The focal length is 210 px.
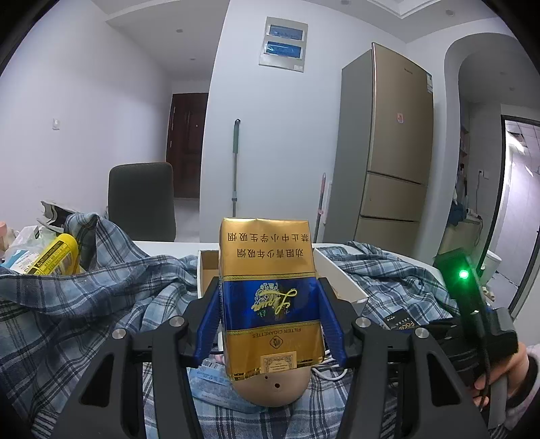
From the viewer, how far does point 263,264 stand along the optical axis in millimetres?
103

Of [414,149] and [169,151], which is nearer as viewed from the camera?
[414,149]

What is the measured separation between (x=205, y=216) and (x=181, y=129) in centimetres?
296.3

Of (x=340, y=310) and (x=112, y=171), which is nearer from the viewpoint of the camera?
(x=340, y=310)

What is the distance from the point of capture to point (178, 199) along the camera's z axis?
387.7 centimetres

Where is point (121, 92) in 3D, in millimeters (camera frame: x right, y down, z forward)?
(-1748, -1599, 1582)

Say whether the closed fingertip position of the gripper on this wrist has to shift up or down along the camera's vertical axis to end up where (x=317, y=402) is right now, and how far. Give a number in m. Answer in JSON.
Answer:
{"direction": "down", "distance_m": 0.139}

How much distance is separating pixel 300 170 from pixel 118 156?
7.125ft

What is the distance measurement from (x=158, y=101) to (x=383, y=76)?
3.420 m

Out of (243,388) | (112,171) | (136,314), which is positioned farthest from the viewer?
(112,171)

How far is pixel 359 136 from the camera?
1.056 metres

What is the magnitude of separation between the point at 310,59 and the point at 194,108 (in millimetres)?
2967

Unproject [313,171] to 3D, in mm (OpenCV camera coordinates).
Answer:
(316, -408, 1449)

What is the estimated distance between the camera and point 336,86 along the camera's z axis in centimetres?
123.8

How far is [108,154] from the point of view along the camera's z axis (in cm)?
171.1

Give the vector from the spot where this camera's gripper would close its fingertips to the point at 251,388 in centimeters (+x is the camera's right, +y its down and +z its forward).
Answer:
(-1.5, 10.3, 0.9)

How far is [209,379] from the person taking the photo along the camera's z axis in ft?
0.490

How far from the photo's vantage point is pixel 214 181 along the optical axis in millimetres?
1379

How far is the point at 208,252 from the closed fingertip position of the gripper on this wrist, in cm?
26.1

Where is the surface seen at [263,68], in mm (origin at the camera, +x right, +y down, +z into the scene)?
(-40, -1127, 1146)

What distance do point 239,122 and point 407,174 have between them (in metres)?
1.129

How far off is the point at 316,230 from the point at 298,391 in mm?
1147

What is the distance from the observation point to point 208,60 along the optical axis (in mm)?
2315

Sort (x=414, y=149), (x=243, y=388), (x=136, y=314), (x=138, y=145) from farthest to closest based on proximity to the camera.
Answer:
(x=138, y=145) → (x=414, y=149) → (x=136, y=314) → (x=243, y=388)

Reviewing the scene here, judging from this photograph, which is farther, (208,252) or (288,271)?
(208,252)

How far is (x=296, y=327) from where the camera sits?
0.324 feet

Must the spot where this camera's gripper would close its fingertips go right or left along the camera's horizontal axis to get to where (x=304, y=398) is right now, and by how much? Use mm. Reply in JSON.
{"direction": "right", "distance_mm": 35}
